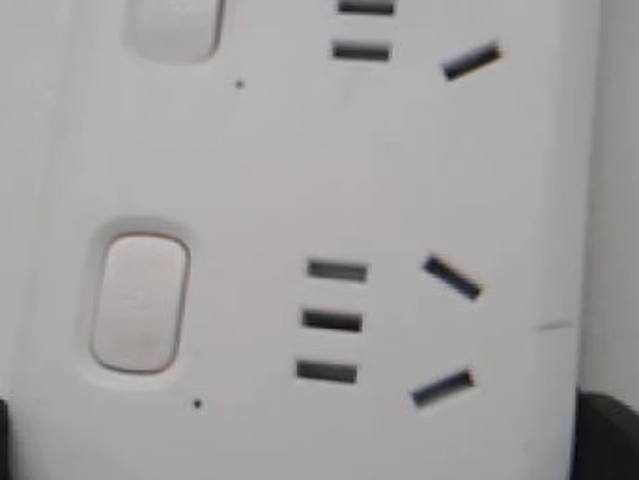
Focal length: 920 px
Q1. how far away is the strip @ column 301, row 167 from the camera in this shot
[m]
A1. 0.112 meters

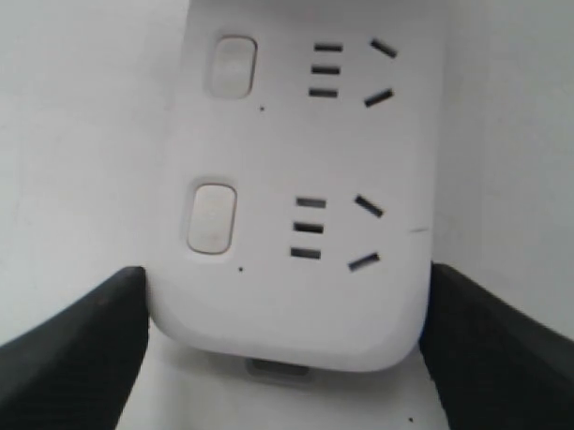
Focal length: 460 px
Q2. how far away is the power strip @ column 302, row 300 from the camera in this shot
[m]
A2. 0.108 meters

